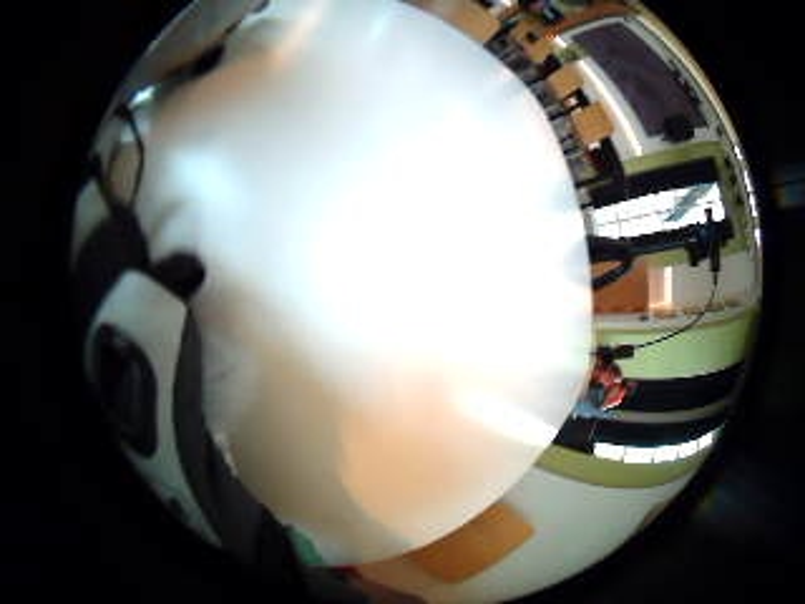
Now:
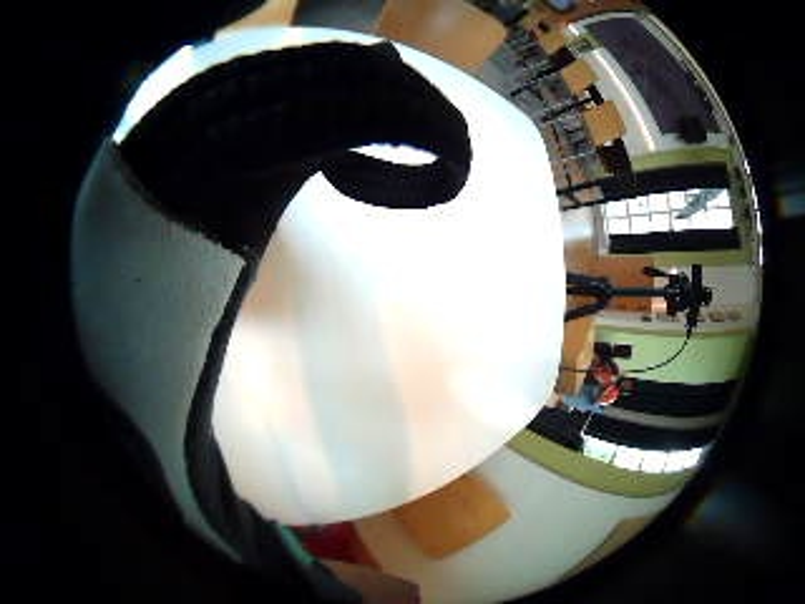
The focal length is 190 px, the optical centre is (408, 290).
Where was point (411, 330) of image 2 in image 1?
[463, 165]
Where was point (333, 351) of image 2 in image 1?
[323, 133]
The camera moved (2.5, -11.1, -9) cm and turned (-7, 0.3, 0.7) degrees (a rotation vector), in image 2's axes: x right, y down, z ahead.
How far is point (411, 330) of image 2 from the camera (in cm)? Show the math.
In image 1: (463, 165)
Lens distortion: too large to triangulate
Depth by eye: about 16.6 cm
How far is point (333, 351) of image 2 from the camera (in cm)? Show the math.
In image 1: (323, 133)
Lens distortion: too large to triangulate
Depth by eye: about 13.6 cm
